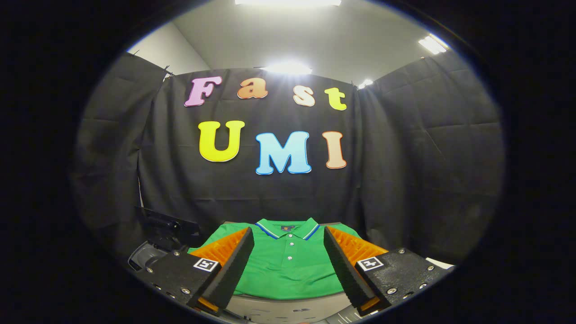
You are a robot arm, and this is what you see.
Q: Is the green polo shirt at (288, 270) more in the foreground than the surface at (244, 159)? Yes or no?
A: yes
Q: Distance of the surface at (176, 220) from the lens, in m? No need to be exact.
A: 0.35 m
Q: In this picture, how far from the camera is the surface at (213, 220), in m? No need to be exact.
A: 0.80 m
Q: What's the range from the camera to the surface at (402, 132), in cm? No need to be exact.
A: 72 cm
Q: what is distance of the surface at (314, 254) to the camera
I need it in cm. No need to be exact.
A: 24 cm
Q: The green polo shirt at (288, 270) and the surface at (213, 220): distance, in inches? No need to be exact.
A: 32 in
